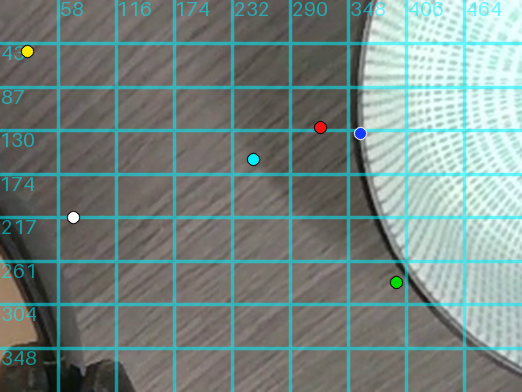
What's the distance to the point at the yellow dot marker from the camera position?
20.6 centimeters
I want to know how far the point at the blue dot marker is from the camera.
15.0 centimeters
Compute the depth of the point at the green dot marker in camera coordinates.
21.7 centimeters
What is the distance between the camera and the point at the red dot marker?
21.1 centimeters
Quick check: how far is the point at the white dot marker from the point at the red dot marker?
6.3 centimeters
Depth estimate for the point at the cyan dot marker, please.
21.2 centimeters
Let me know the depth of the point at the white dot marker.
21.3 centimeters
